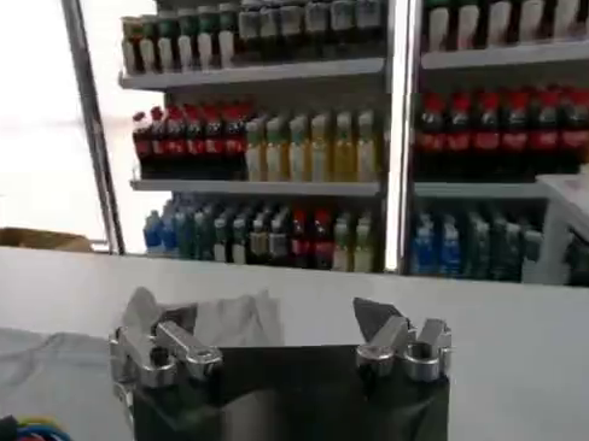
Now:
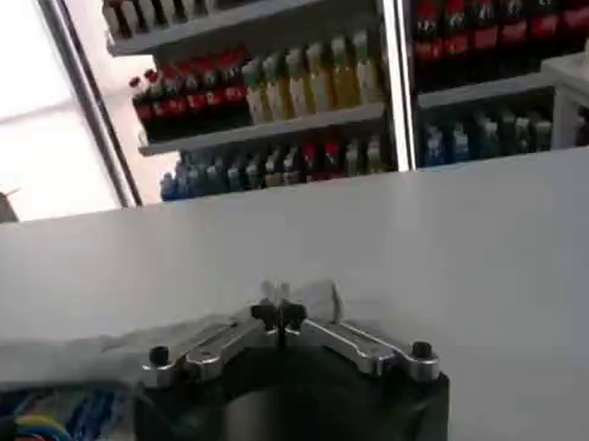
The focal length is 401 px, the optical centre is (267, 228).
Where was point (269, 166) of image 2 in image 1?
[257, 224]
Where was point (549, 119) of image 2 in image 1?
[540, 231]
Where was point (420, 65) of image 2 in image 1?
[420, 154]
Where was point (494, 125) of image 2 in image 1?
[485, 225]
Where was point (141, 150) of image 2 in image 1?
[133, 183]
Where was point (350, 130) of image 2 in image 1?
[343, 202]
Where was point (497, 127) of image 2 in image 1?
[489, 227]
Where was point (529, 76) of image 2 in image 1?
[523, 185]
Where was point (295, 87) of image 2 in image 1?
[295, 152]
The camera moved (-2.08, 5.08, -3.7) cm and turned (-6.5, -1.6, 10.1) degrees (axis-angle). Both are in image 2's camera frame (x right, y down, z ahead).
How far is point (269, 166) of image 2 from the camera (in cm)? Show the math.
In image 1: (257, 224)
Lens distortion: small
Without the rotation = (257, 224) rotated by (6.5, 1.6, -10.1) degrees = (264, 179)
Shift in y = 179 − 166 = 13 px
Pixels from centre = 179 − 228 = -49 px
Depth = (focal length × move down − pixels from centre × move ahead) / shift = (401 × 5.08 − (-49) × (-3.7)) / 13 = (2037.08 − 181.3) / 13 = 1855.78 / 13 = 142.8 cm
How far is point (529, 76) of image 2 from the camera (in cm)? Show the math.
In image 1: (523, 185)
Lens distortion: small
Without the rotation = (523, 185) rotated by (6.5, 1.6, -10.1) degrees = (530, 90)
Shift in y = 90 − 76 = 14 px
Pixels from centre = 90 − 228 = -138 px
Depth = (focal length × move down − pixels from centre × move ahead) / shift = (401 × 5.08 − (-138) × (-3.7)) / 14 = (2037.08 − 510.6) / 14 = 1526.48 / 14 = 109.0 cm
